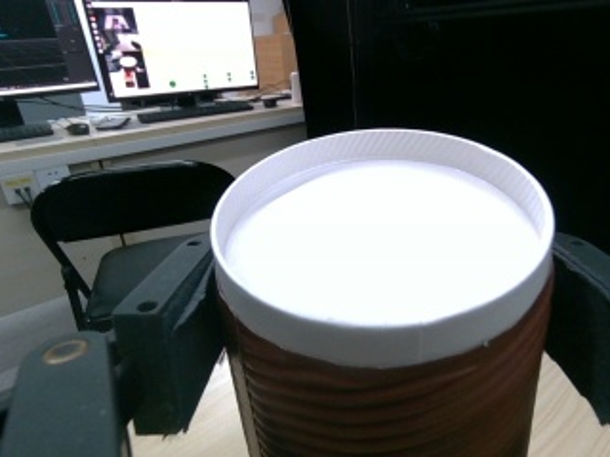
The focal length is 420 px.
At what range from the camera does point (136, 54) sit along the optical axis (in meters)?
1.669

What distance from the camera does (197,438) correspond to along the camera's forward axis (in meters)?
0.396

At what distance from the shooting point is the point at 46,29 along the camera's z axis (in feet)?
5.150

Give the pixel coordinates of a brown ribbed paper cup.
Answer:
(384,315)

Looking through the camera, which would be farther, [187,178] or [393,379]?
[187,178]

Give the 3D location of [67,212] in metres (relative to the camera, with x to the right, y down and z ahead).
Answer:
(-0.507, -0.035, 0.930)

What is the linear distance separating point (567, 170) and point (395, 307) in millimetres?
1165

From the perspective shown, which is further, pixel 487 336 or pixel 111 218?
pixel 111 218

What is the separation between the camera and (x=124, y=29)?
1.626 meters

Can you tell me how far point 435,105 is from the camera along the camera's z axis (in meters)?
1.306

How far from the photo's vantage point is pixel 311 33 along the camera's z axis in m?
1.388

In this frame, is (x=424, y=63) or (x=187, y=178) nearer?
(x=187, y=178)

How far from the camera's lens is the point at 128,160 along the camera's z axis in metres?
1.457

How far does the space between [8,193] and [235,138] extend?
0.735 metres

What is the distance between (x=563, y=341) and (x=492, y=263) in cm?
3.1

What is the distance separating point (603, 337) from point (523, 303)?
0.023 meters

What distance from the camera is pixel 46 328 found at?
1.454 meters

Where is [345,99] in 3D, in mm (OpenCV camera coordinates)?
(145, -448, 1432)
